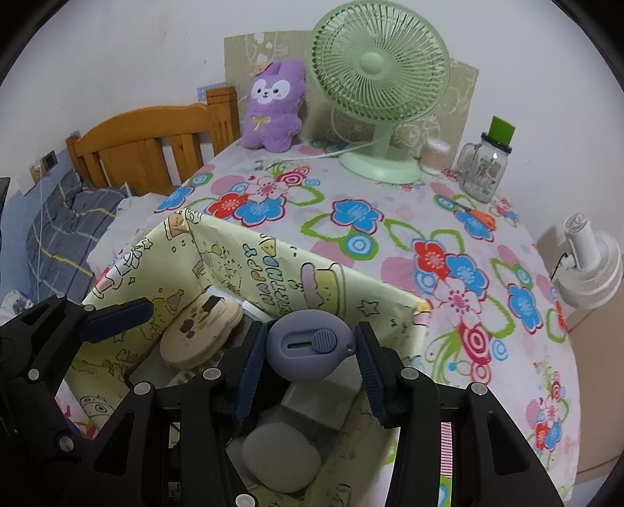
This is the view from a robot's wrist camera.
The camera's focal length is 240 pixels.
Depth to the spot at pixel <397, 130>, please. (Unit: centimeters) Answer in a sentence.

Measured from the camera, the spot at pixel <397, 130> is 48.1 cm away.

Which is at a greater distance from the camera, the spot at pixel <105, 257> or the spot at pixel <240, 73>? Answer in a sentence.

Of the spot at pixel <105, 257> and the spot at pixel <240, 73>, the one sitting further away is the spot at pixel <240, 73>.

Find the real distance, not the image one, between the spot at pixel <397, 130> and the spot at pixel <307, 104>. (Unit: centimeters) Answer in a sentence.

The real-world distance between the spot at pixel <397, 130> and the spot at pixel <307, 104> is approximately 22.3 cm.

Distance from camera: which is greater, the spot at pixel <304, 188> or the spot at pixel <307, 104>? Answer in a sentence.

Of the two, the spot at pixel <304, 188> and the spot at pixel <307, 104>, the farther is the spot at pixel <307, 104>.

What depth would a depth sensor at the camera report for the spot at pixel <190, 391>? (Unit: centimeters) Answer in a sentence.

The spot at pixel <190, 391> has a depth from the camera of 6.5 cm.

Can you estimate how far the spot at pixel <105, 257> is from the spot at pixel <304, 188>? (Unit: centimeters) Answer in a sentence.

The straight-line distance between the spot at pixel <304, 188> and the spot at pixel <105, 257> is 40.6 cm.

